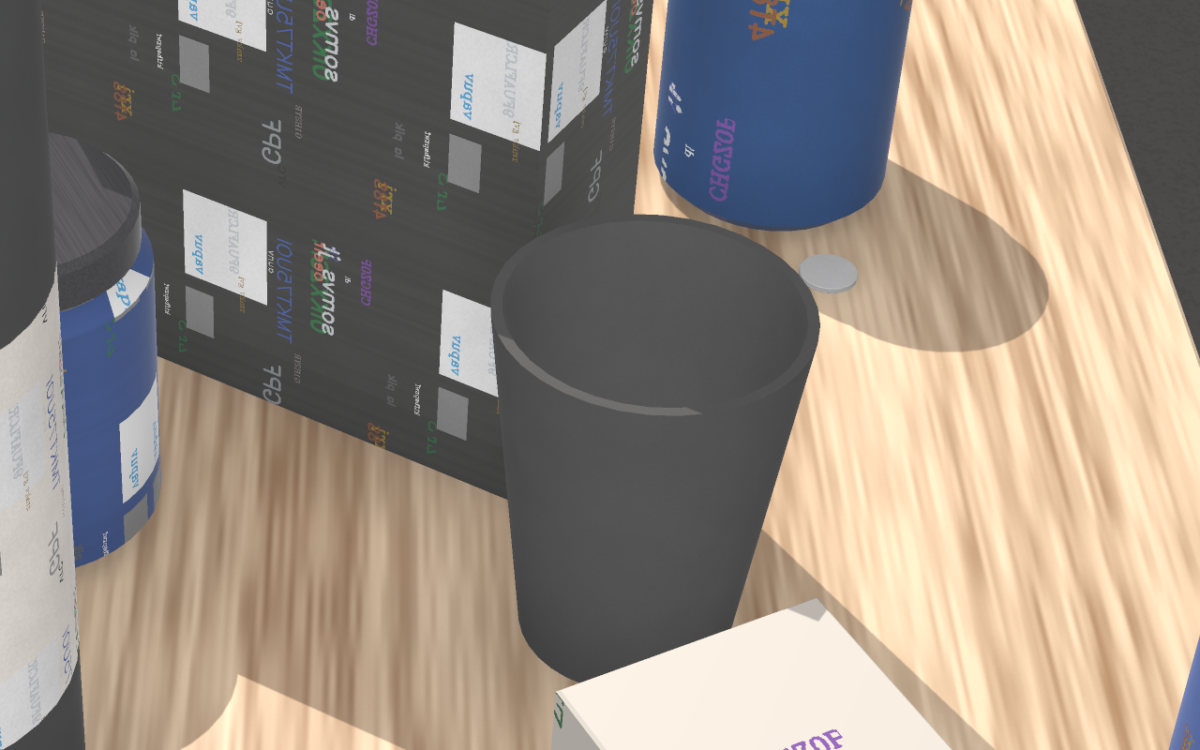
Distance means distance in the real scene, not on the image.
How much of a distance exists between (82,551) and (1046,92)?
1.326 ft

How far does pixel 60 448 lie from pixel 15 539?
24 millimetres

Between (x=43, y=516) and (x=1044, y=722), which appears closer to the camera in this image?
(x=43, y=516)

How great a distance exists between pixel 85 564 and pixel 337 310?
3.92 inches

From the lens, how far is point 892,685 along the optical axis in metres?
0.673

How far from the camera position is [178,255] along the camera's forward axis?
83.2 cm

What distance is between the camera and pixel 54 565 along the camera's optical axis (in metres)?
0.669

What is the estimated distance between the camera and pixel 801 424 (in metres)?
0.858

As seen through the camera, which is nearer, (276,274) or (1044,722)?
(1044,722)

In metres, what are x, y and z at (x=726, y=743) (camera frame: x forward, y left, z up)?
(0.655, -0.029, -0.084)

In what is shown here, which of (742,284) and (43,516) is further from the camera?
(742,284)

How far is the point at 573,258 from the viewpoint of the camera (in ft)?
2.462

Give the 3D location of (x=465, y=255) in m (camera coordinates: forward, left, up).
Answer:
(0.777, 0.036, 0.032)

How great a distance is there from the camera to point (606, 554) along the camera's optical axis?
727 mm

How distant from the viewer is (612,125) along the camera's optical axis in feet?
2.573

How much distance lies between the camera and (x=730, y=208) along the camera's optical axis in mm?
924

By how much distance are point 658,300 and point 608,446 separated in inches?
2.97

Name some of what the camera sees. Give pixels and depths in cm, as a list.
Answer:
- cup (635, 480): 70.6 cm
